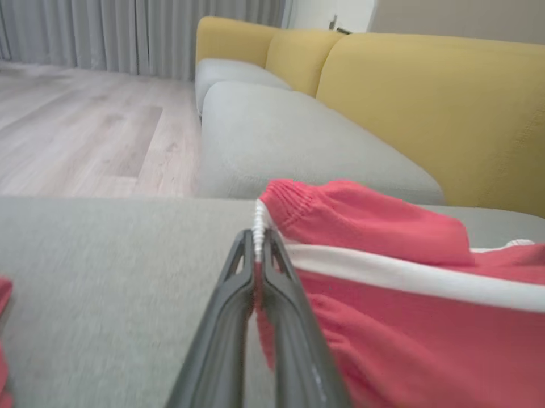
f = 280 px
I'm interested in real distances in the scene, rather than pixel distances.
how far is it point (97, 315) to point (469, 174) 82.5 centimetres
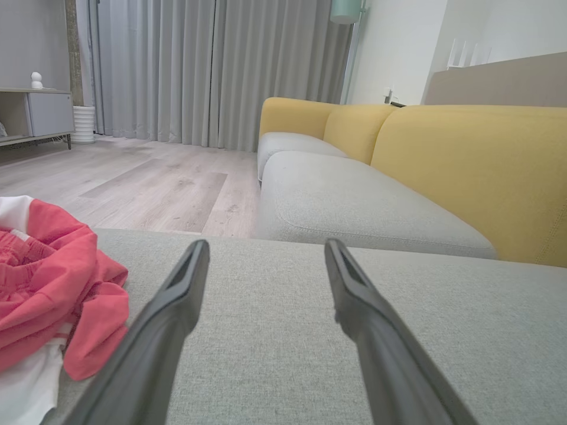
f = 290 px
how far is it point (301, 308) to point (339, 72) 373.4 centimetres
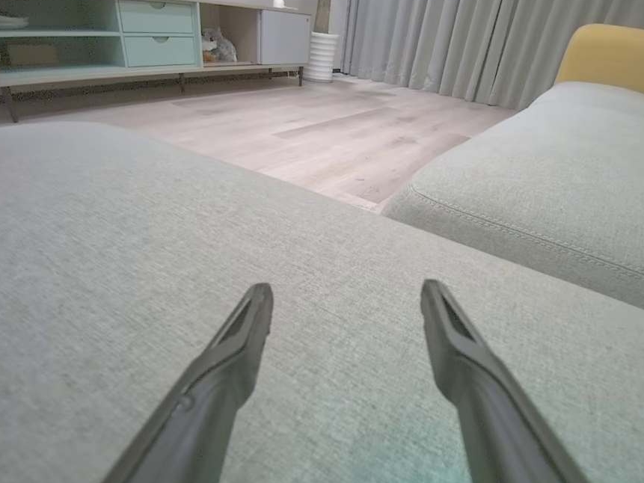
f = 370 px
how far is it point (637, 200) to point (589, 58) 229.3 centimetres
